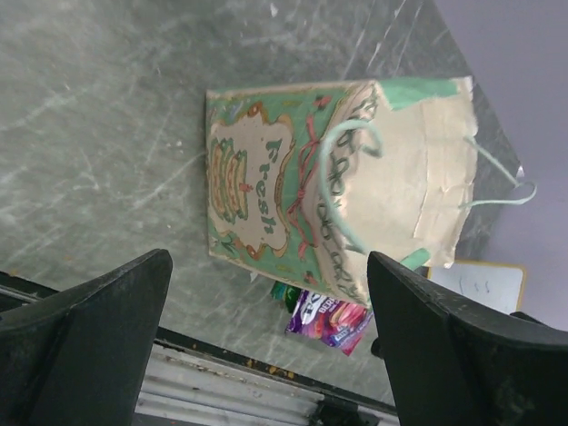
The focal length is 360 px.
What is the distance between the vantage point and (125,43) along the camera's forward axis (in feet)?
1.254

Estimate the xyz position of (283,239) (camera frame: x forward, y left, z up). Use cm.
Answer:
(31.3, 0.1, -2.3)

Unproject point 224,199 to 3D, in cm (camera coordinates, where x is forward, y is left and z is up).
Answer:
(39.1, 6.6, 1.5)

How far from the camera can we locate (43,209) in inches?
14.30

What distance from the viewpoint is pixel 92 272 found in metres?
0.399

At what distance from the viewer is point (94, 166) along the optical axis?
0.383 meters

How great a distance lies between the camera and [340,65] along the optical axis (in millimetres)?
553

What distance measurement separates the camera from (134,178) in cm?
40.9

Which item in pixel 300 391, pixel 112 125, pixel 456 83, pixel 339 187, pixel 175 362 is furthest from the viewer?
pixel 300 391

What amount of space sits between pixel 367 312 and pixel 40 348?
0.531 m

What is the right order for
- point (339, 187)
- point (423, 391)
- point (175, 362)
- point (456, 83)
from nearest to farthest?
point (423, 391)
point (339, 187)
point (456, 83)
point (175, 362)

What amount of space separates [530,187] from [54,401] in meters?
1.152

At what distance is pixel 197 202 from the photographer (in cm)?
45.6

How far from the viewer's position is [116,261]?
0.412 meters

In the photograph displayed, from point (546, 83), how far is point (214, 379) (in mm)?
817

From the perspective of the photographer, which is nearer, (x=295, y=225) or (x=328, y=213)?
(x=328, y=213)

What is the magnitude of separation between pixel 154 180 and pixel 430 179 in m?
0.307

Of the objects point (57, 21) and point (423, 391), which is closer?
point (423, 391)

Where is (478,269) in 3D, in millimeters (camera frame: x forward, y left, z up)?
(737, -406, -118)

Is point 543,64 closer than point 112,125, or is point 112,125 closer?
point 112,125

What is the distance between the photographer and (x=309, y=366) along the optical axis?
24.29 inches

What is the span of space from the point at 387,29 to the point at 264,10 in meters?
0.243

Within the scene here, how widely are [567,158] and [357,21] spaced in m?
0.660
